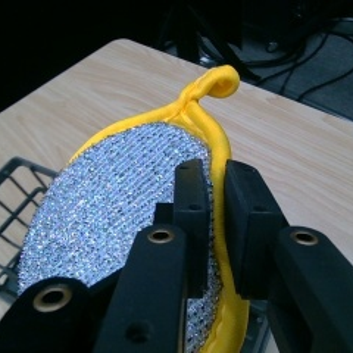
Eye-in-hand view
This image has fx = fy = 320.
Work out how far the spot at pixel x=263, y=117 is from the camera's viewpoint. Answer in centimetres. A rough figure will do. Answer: It's about 39 cm away.
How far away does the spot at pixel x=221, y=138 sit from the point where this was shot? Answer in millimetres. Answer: About 124 mm from the camera.
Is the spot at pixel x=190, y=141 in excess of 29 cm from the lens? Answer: no
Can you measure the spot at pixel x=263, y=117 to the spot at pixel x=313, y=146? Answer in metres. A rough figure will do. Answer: Just about 0.07 m.
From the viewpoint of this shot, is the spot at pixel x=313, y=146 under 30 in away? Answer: yes
